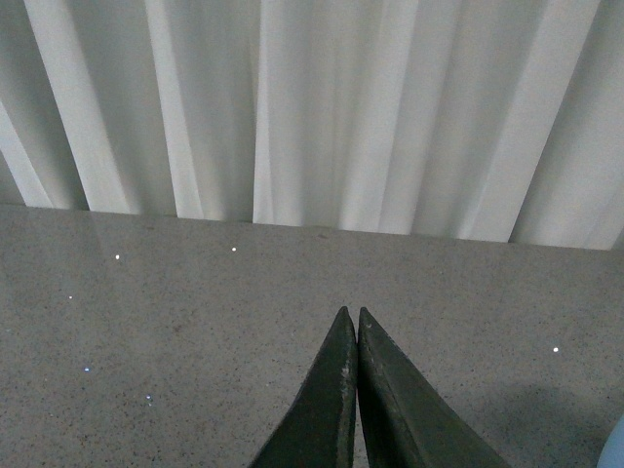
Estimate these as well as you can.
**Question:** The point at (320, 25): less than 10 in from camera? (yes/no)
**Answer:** No.

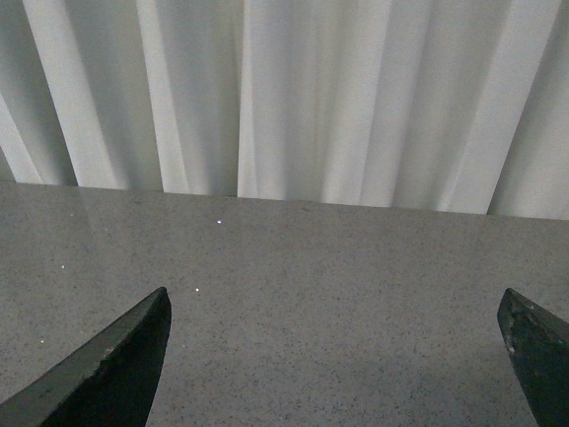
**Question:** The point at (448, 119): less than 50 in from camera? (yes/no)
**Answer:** Yes.

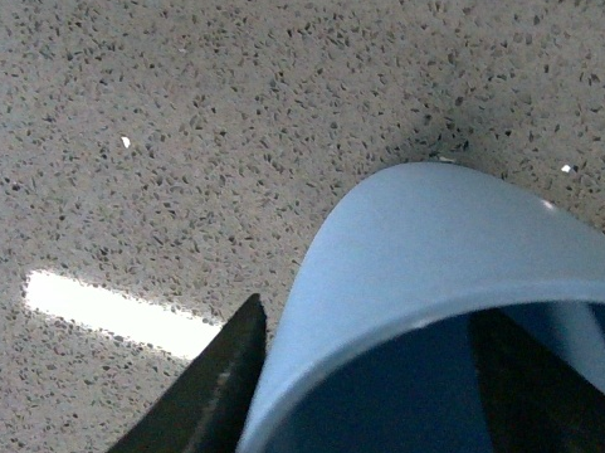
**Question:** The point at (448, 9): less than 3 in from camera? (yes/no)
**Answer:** No.

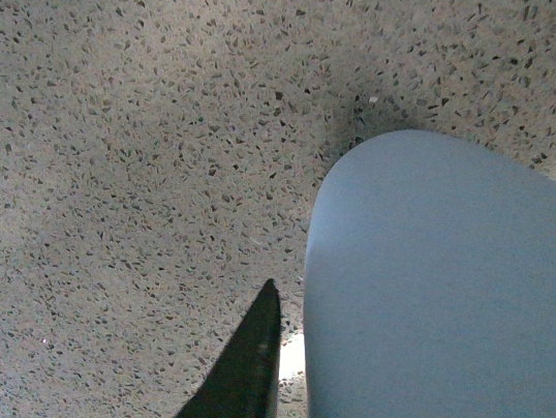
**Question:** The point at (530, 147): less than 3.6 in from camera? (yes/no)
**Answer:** No.

